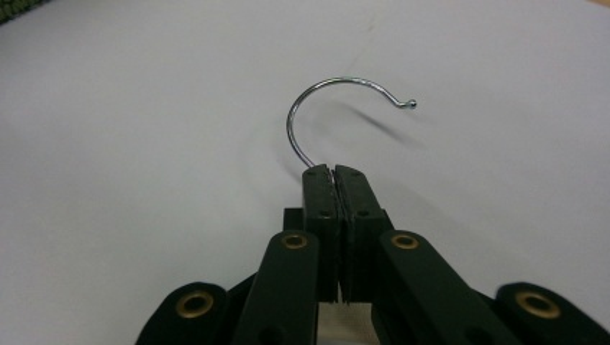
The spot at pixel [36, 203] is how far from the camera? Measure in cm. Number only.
12.9
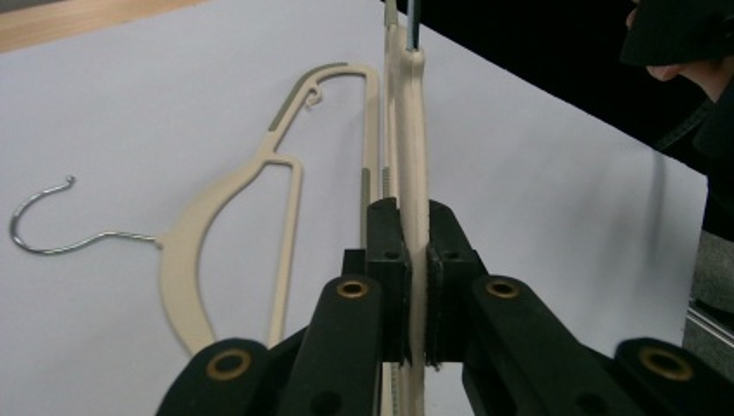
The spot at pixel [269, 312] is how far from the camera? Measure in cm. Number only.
20.1
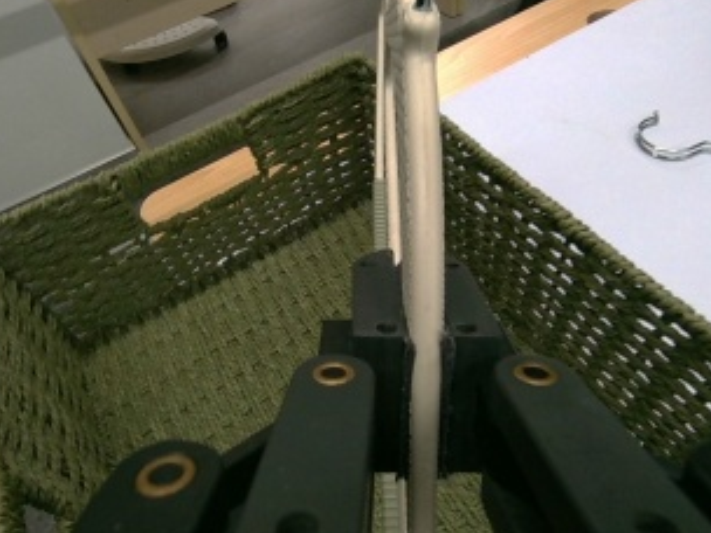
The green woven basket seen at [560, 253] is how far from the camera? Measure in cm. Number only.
24.1
